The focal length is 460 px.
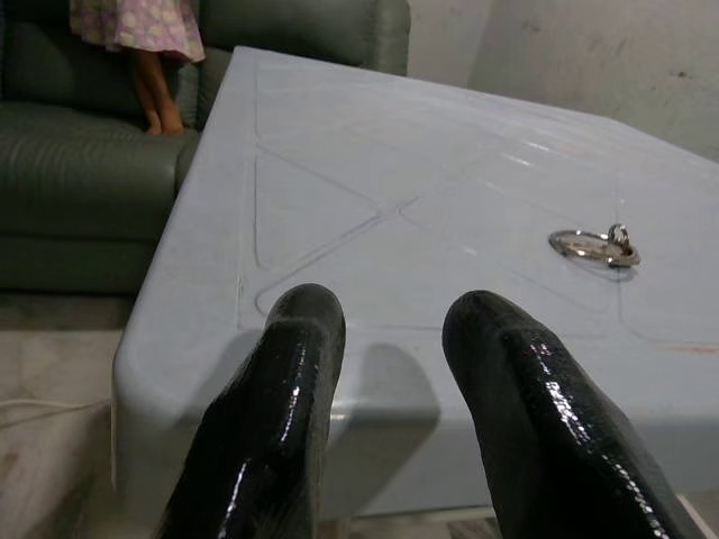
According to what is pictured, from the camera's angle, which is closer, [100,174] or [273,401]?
[273,401]

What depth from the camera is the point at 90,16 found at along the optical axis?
4.101 ft

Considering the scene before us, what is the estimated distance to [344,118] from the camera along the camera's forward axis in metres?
0.445

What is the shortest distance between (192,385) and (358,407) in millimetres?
41

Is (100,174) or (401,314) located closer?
(401,314)

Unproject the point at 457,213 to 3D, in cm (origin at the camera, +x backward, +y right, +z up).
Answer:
(-26.6, 5.4, 3.2)

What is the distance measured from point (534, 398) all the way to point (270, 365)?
3.9 cm

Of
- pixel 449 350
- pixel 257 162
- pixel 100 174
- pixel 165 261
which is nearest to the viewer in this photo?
pixel 449 350

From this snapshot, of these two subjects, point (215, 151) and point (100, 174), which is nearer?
point (215, 151)

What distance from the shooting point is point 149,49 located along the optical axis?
1.220 metres

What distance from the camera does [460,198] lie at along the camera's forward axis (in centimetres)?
29.4

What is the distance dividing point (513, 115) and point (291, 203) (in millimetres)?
559

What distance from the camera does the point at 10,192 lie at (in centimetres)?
93.4

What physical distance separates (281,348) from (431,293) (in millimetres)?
113

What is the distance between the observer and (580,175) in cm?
43.1

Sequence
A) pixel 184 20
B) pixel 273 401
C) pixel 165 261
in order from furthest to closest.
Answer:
1. pixel 184 20
2. pixel 165 261
3. pixel 273 401

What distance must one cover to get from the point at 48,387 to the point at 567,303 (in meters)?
1.099

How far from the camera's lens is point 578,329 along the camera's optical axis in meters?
0.180

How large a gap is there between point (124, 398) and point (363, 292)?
86 millimetres

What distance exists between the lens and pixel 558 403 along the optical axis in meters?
0.064

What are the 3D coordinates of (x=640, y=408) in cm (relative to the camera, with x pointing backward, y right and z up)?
(-14.4, 8.7, -4.4)

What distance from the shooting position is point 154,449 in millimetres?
109

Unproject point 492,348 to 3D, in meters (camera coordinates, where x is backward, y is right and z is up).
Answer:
(-0.081, 0.023, -0.014)
